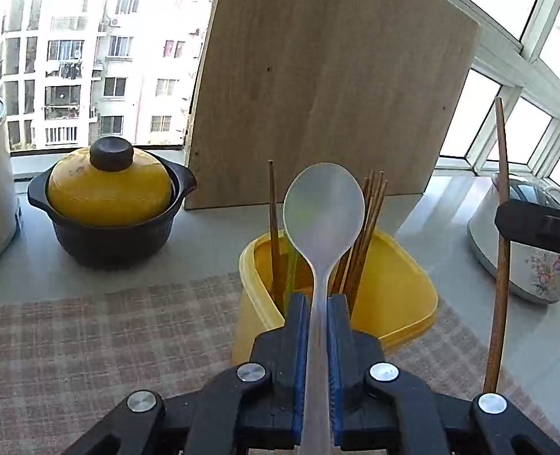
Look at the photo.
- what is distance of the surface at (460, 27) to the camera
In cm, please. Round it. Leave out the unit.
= 54
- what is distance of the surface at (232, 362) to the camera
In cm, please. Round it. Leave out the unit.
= 31
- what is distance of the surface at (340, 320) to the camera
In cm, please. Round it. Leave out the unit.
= 11
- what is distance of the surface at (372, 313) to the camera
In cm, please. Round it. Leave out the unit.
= 32
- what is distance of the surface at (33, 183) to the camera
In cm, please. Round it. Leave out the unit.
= 32
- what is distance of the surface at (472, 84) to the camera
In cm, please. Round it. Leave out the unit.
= 84
